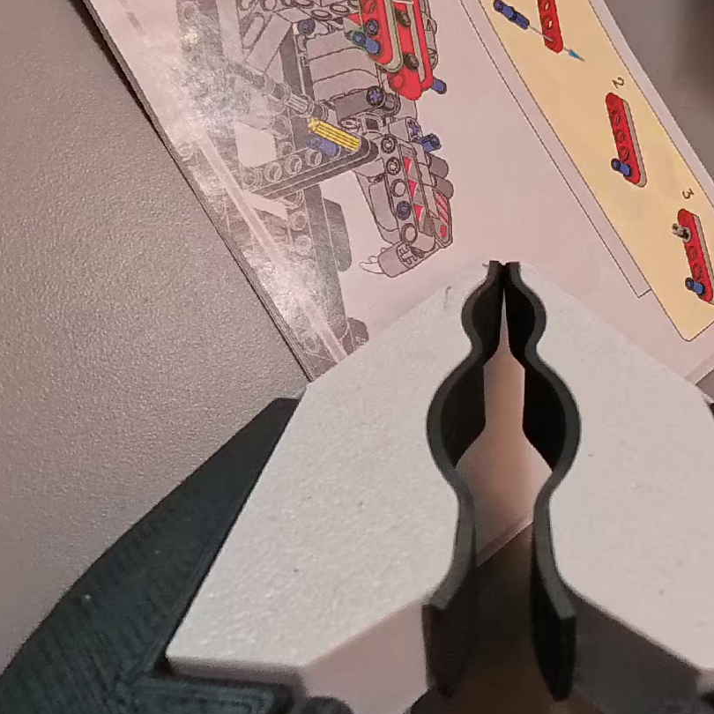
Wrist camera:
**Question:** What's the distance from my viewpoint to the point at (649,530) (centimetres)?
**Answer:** 7.2 cm

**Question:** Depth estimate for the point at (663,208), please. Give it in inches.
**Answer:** 6.9 in

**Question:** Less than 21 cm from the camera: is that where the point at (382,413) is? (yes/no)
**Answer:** yes

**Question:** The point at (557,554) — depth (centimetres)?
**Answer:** 7.2 cm

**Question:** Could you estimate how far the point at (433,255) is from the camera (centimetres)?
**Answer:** 15.3 cm

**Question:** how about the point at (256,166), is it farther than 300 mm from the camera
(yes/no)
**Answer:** no

